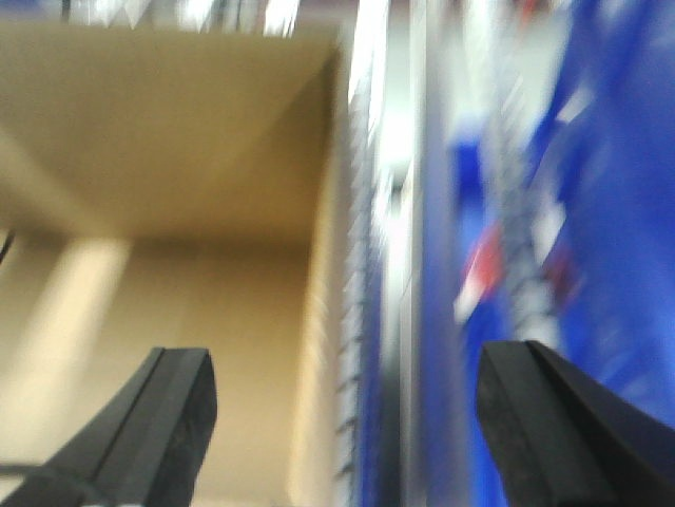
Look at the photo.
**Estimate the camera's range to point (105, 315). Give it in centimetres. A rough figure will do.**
45 centimetres

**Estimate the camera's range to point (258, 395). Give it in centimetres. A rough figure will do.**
39 centimetres

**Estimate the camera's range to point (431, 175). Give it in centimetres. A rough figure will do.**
55 centimetres

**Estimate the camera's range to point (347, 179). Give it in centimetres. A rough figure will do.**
29 centimetres

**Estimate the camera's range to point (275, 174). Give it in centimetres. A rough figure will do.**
40 centimetres

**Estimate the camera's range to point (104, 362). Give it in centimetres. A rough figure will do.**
42 centimetres

